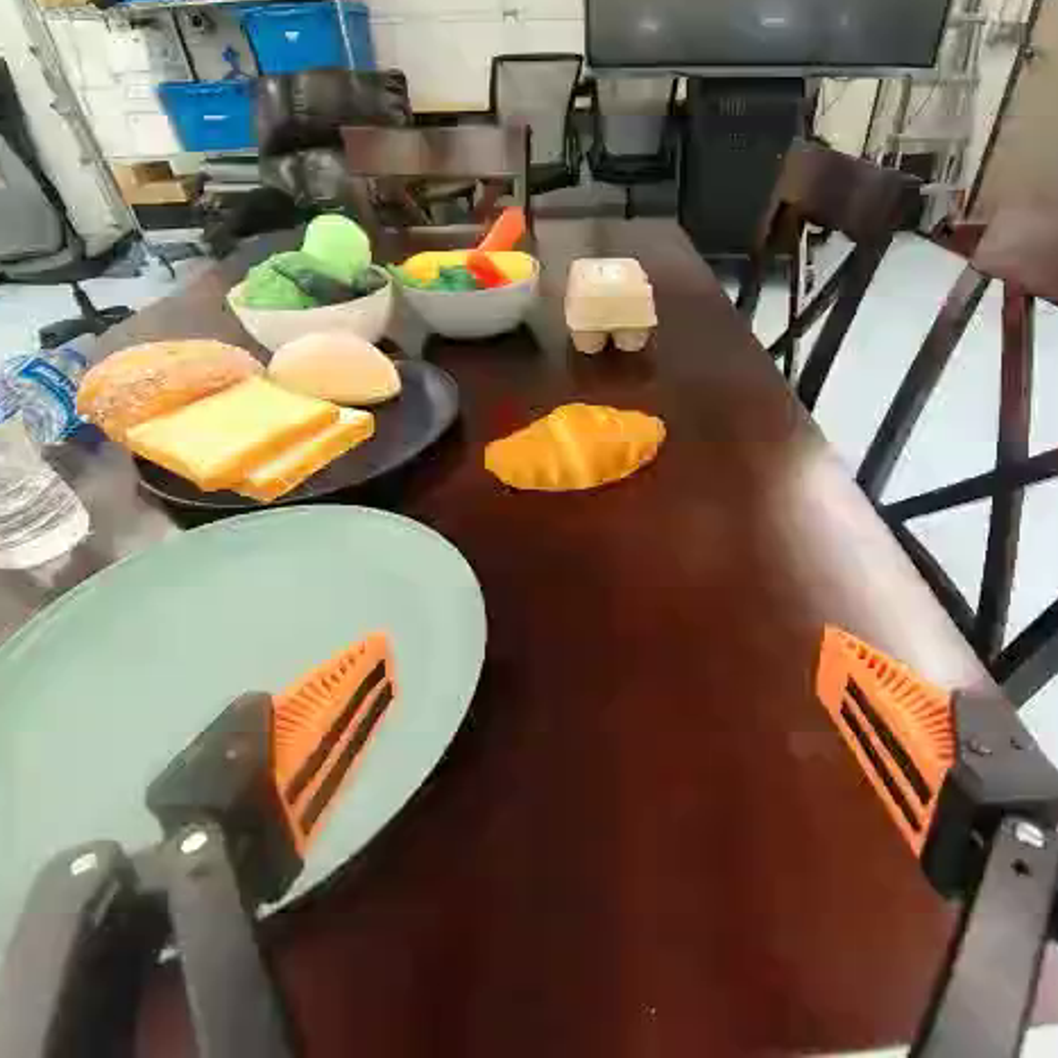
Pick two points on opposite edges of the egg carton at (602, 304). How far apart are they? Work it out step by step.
Physical size ≈ 9.1 cm
Edges: (564, 307), (652, 302)
Apparent size = √((652 - 564)² + (307 - 302)²) = 88 px
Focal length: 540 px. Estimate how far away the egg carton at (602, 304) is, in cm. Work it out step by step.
Distance from the camera = focal length · physical size / apparent size = 540 · 9.1 / 88 = 55.8 cm
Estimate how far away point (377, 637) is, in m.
0.172
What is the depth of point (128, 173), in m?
2.804
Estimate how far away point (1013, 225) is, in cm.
53.6
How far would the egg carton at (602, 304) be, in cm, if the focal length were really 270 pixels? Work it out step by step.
Distance from the camera = focal length · physical size / apparent size = 270 · 9.1 / 88 = 27.9 cm
